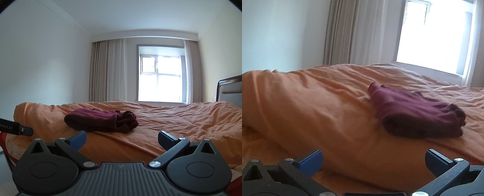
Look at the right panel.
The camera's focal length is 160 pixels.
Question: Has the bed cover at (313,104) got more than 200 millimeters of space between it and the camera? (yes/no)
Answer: Yes

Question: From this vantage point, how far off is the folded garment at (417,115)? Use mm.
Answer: Around 297 millimeters

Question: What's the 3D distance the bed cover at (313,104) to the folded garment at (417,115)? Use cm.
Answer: Around 24.1 centimeters

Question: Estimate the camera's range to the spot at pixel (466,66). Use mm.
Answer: Around 2535 millimeters

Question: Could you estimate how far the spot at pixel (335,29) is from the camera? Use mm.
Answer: Around 2899 millimeters

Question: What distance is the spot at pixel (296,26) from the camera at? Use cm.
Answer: Around 200.3 centimeters

